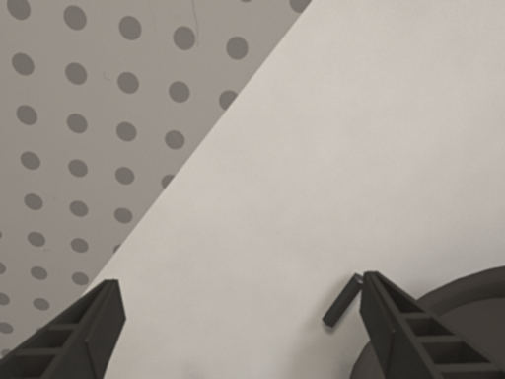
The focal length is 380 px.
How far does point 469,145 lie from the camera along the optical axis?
162mm

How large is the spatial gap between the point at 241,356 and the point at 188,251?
0.076 metres

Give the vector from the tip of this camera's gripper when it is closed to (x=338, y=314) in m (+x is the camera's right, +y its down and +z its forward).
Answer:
(0.047, 0.032, 0.078)

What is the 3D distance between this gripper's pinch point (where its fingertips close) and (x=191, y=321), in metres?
0.103

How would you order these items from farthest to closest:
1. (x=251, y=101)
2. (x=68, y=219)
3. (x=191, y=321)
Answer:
(x=191, y=321) > (x=68, y=219) > (x=251, y=101)

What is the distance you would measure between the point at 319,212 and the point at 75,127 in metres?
0.113

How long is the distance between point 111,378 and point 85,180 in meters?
0.128

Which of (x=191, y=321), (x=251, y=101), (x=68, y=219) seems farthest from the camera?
(x=191, y=321)

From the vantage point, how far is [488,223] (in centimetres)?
17.8

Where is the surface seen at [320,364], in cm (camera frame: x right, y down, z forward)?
(3.9, 10.1, 21.8)

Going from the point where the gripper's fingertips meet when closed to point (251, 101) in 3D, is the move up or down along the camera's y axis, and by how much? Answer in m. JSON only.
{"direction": "up", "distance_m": 0.068}

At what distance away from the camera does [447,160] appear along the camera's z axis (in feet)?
0.542

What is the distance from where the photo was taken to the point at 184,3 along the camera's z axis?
140 mm

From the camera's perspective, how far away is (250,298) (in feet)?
0.649

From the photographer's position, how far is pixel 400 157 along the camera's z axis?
0.540 ft

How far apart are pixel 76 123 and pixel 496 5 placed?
17.0 cm

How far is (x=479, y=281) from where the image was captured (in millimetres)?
170

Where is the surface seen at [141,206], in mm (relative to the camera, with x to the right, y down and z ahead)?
(-52, 8, 175)

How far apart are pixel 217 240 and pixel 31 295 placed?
104 millimetres

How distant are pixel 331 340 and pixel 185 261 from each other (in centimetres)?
9.4

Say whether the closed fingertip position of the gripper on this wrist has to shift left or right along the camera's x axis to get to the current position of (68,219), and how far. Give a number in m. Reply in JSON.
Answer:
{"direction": "left", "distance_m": 0.084}

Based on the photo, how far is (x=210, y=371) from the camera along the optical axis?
22.1 centimetres

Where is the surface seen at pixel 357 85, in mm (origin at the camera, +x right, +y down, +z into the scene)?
(42, -42, 152)

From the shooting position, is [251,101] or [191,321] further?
[191,321]

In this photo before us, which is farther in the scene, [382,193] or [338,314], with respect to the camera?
[338,314]

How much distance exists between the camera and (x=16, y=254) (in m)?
0.187
